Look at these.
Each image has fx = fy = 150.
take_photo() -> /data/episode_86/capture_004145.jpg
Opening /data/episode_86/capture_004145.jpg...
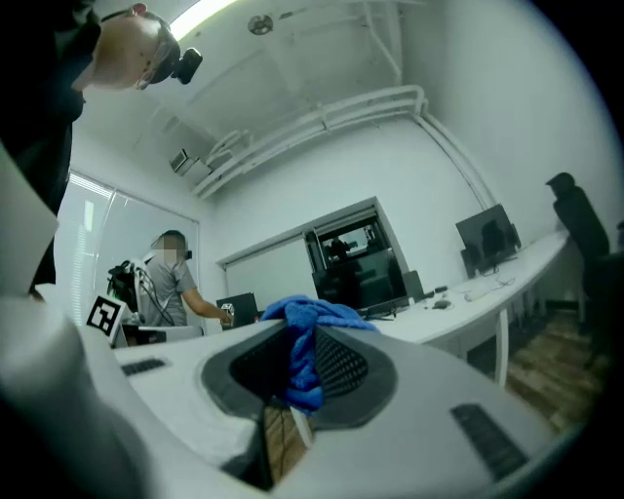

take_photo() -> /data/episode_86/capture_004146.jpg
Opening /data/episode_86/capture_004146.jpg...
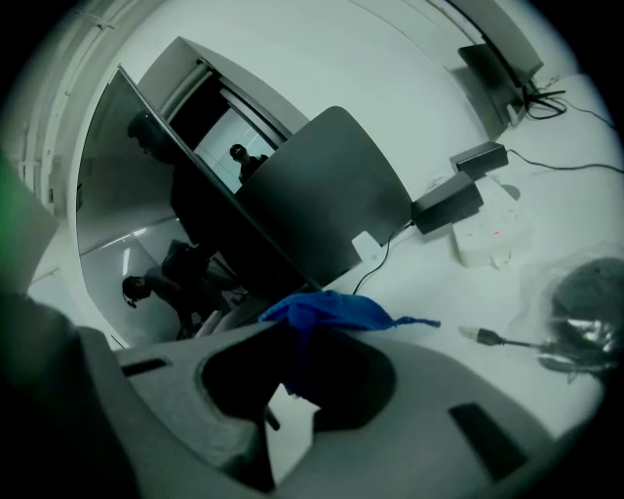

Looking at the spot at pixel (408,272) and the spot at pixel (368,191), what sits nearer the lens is the spot at pixel (408,272).
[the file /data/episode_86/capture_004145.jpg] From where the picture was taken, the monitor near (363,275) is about 1.0 meters away.
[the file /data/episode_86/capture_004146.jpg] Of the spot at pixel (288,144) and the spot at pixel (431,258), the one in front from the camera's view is the spot at pixel (431,258).
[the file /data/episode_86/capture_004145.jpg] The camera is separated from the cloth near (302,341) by 0.1 meters.
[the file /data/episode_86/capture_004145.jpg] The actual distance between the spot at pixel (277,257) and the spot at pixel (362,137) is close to 1.8 meters.
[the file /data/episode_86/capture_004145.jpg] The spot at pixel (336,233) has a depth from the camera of 1.6 meters.
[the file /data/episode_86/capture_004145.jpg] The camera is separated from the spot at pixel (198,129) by 1.6 meters.
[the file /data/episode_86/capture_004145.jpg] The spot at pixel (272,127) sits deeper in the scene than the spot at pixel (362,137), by 0.2 meters.
